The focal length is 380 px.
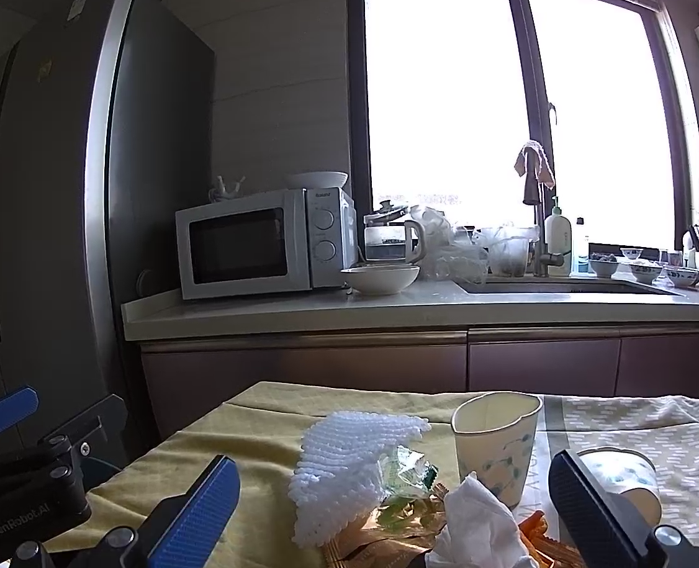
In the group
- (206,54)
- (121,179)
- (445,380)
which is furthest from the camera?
(206,54)

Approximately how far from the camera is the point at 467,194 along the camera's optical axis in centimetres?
131.9

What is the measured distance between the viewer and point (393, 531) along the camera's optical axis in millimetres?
215

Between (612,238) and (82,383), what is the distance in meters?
1.81

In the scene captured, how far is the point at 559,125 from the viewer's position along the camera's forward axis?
1.25m

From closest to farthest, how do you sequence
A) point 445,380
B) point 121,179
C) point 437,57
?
1. point 445,380
2. point 121,179
3. point 437,57

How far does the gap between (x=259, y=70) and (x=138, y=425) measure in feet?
4.04

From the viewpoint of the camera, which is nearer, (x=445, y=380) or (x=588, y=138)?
(x=445, y=380)

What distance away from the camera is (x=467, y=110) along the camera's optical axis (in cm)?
129.5

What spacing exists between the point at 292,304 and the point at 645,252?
1316mm

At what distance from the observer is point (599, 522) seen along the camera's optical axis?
6.1cm

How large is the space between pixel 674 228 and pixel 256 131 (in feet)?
5.69

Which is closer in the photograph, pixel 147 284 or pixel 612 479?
pixel 612 479

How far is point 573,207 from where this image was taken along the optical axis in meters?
1.17

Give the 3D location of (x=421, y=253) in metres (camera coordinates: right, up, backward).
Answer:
(0.217, 0.096, -1.155)

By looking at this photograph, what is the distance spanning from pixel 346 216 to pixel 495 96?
83.8 centimetres

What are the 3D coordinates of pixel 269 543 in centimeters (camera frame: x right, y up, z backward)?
(-6.4, -18.2, -22.4)

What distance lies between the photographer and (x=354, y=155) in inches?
51.82

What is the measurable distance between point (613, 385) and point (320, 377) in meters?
0.62

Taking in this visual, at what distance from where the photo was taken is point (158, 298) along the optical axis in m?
0.91

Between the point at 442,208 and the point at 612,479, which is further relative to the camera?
the point at 442,208

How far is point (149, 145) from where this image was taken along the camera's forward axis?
2.982 ft

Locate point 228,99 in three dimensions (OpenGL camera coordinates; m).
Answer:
(-0.460, 0.707, -1.267)
